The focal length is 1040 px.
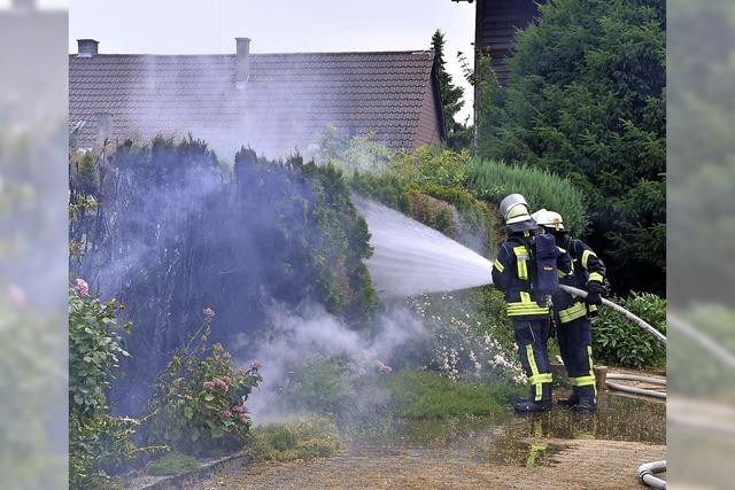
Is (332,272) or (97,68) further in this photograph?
(97,68)

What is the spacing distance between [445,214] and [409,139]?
22.4ft

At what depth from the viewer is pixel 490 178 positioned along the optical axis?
37.7 ft

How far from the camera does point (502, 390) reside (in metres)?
8.50

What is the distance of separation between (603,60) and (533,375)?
5.88m

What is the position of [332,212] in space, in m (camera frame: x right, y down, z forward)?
(-0.25, -0.23, 7.53)

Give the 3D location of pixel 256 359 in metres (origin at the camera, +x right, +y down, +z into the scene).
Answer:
(-0.75, 0.77, 6.99)

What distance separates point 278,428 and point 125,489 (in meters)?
1.49

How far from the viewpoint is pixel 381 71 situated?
17984 mm

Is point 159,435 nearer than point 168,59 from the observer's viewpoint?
Yes

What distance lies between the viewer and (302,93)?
48.0 feet

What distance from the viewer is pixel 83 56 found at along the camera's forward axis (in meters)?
12.9

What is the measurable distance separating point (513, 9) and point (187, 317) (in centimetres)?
1155

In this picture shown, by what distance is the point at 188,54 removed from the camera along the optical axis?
11.0 m

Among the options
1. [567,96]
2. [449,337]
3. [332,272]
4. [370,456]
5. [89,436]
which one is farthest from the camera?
[567,96]

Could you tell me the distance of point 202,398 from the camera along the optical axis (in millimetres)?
5672

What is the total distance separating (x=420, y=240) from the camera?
8914mm

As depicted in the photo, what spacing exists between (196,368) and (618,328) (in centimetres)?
624

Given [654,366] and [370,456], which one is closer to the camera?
[370,456]

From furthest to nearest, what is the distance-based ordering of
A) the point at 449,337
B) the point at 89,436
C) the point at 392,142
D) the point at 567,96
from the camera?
the point at 392,142, the point at 567,96, the point at 449,337, the point at 89,436

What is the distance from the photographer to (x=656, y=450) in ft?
21.4

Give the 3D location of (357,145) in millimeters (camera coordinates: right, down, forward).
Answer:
(-122, -1254, 13031)

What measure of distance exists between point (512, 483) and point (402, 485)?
2.03ft
